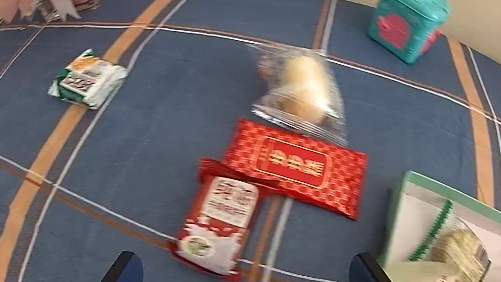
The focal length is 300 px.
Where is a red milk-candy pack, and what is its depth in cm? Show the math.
Position in the image: (318, 172)
Opposite edges: (231, 141), (361, 187)
Size in pixels = √((361 − 231)² + (187 − 141)²) = 138 px
True size ≈ 11.3 cm
Depth = focal length × true size / size in pixels = 300 × 11.3 / 138 = 24.6 cm
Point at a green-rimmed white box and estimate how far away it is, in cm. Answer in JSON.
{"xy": [419, 192], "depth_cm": 21.6}
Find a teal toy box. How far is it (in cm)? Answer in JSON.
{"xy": [408, 14], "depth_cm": 25.2}
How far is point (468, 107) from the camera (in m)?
0.27
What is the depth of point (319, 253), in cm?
20.9
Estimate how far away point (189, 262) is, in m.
0.19
